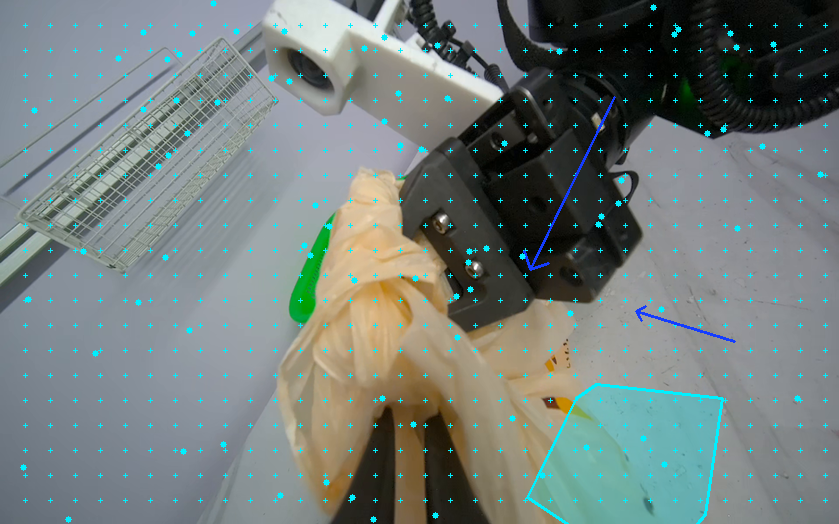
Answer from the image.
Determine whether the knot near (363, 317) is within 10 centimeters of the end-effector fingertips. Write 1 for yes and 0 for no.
1
